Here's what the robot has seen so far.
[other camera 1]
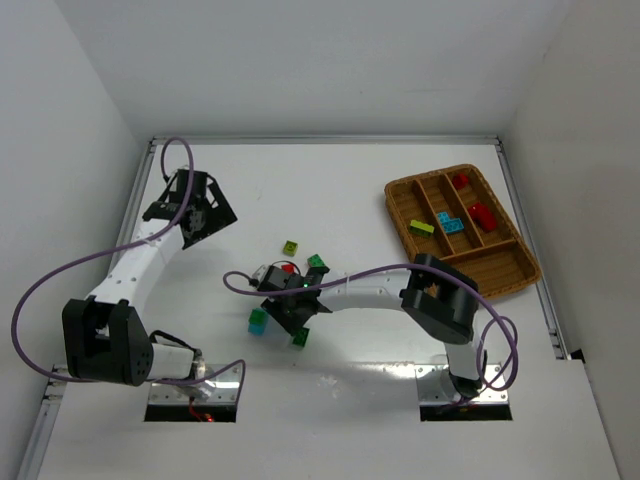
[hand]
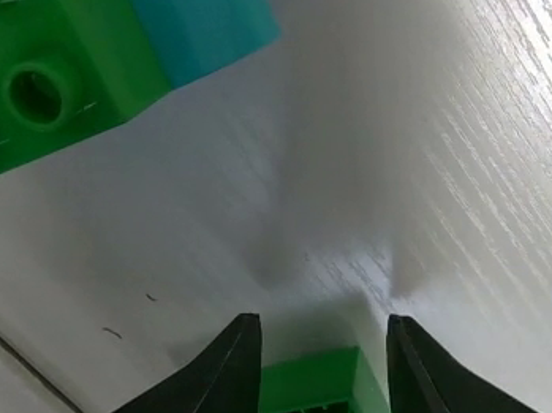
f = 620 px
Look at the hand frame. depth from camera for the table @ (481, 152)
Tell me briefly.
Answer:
Roughly 137 mm.
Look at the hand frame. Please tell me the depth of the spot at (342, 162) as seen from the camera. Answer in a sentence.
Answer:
That's 144 mm.
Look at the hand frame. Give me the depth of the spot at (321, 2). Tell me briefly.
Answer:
131 mm.
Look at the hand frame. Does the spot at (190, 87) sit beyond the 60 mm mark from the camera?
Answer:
Yes
